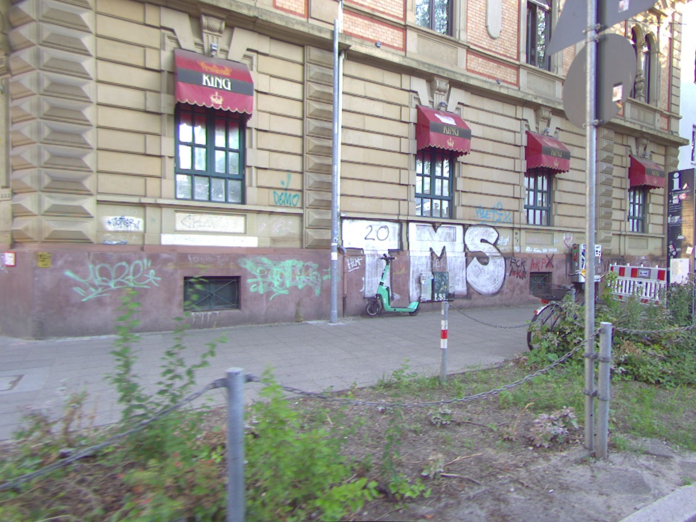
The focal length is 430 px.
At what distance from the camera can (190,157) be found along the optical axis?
286 inches

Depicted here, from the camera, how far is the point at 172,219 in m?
7.08

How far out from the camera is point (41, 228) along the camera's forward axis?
617 cm

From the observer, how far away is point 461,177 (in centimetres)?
987

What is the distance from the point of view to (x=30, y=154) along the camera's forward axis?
6148 mm

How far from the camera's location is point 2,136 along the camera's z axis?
6396 millimetres

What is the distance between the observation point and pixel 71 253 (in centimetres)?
630

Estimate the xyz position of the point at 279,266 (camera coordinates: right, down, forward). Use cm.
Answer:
(-121, 10, 771)

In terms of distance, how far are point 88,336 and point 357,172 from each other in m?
5.26

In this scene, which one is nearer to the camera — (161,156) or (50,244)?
(50,244)

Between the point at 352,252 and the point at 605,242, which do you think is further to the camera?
the point at 605,242

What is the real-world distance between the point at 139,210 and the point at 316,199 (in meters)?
2.92

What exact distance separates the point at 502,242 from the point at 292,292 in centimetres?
575

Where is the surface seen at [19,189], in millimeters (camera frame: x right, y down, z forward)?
(-4589, -962, 6292)

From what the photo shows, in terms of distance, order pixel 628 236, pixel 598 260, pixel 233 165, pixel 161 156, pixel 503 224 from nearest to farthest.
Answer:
pixel 161 156, pixel 233 165, pixel 503 224, pixel 598 260, pixel 628 236

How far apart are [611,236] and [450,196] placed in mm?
6534

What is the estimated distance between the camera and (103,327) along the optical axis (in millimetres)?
6515

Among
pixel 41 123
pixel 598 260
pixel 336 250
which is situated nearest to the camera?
pixel 41 123

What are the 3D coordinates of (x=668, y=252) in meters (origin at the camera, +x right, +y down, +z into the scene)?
(5.57, -0.13, 7.14)

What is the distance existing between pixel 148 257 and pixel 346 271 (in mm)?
3467

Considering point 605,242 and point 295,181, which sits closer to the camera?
point 295,181

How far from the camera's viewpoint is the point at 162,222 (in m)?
6.97

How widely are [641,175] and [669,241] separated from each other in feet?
22.7
